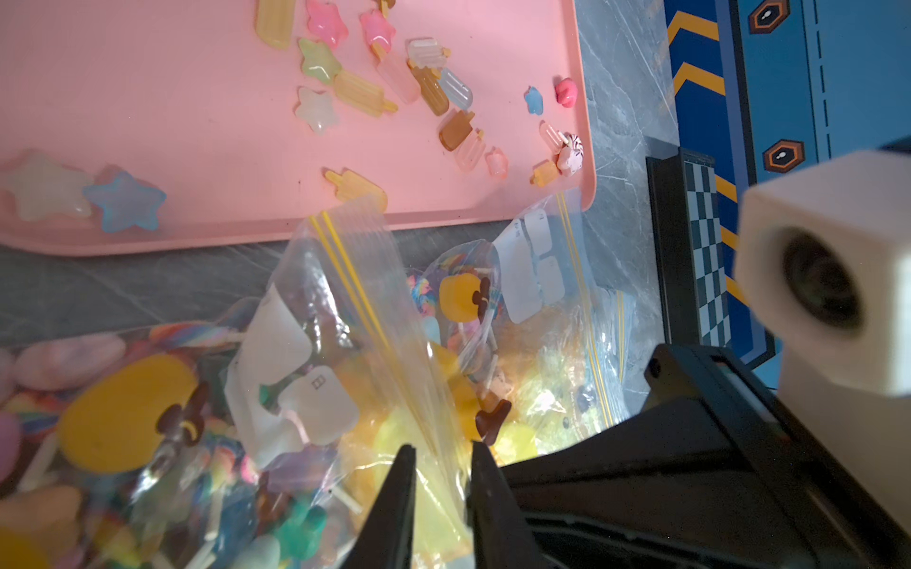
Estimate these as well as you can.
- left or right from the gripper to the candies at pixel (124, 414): Left.
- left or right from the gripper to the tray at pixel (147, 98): Left.
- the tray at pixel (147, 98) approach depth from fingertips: 78 millimeters.
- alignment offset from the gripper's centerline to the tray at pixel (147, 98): 116 millimeters to the left; 91 millimeters up.
